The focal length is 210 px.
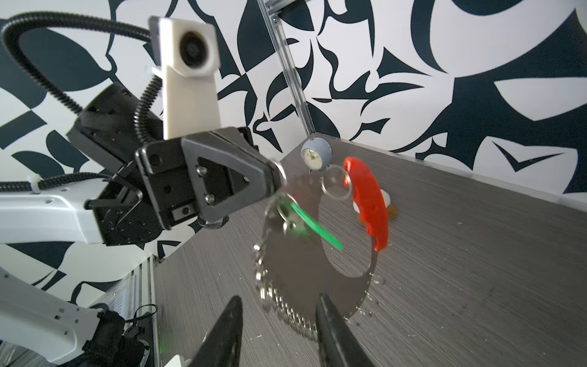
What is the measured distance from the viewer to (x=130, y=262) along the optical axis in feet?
2.253

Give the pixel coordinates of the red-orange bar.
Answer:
[368, 203]

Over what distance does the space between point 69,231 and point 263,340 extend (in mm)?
335

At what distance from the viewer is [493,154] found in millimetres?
400

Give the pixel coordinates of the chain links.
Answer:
(286, 305)

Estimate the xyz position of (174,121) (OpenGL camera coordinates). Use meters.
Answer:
(-0.080, 0.045, -0.153)

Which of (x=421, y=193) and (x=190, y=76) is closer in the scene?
(x=190, y=76)

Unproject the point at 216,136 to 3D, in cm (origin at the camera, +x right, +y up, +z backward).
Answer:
(-4.8, 3.5, -15.5)

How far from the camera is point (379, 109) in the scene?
1.797 feet

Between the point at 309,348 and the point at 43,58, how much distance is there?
2.499 ft

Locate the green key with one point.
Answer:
(319, 230)

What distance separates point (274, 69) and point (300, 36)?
0.447 feet

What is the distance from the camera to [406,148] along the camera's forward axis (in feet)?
1.808

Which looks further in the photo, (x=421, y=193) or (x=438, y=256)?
(x=421, y=193)

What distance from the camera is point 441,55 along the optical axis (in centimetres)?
37.7

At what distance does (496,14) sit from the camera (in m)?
0.300

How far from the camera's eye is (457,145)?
1.453ft

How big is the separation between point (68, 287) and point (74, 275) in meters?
0.041

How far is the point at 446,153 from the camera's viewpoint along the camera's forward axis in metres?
0.471

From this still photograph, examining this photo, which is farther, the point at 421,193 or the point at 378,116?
the point at 378,116
